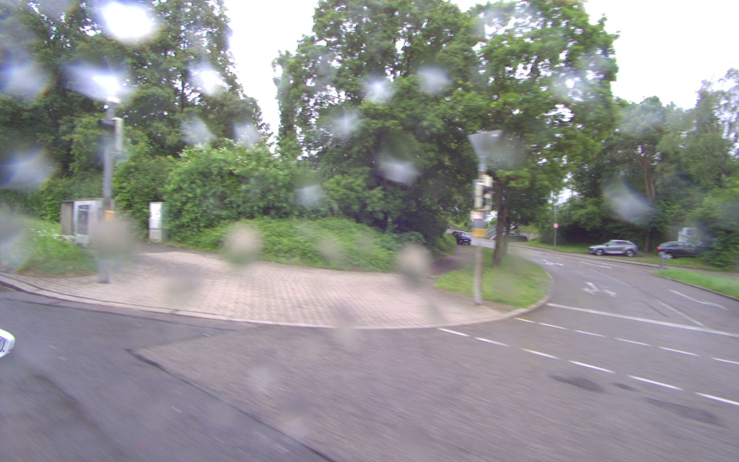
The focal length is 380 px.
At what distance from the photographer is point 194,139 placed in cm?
1816

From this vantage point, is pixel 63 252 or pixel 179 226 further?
pixel 179 226

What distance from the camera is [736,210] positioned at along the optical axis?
90.4ft

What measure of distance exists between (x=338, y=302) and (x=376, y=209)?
8.83m

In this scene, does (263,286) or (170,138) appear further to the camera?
(170,138)

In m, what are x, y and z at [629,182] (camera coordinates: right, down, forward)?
(29.11, -6.39, 42.78)

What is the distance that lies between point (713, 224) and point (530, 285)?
2518 centimetres

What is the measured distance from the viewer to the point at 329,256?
12618mm

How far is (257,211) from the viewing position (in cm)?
1415

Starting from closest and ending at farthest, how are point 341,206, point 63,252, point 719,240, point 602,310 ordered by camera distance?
point 63,252 < point 602,310 < point 341,206 < point 719,240

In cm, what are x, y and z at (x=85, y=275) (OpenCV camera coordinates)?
(-552, 64, 733)

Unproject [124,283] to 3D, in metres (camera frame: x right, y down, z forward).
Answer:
(-4.65, 0.77, 7.17)

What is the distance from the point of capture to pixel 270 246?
1239 cm

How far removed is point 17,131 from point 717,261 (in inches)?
1905

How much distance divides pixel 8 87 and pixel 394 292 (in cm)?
2264

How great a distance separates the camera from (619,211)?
4254cm

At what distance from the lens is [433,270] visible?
54.6ft

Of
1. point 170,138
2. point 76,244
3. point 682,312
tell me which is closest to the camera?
point 76,244

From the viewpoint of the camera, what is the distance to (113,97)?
702 centimetres

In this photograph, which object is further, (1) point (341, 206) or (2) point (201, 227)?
(1) point (341, 206)

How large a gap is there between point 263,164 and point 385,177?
6.78 m

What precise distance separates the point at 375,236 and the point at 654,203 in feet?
129

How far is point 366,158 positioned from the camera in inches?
786
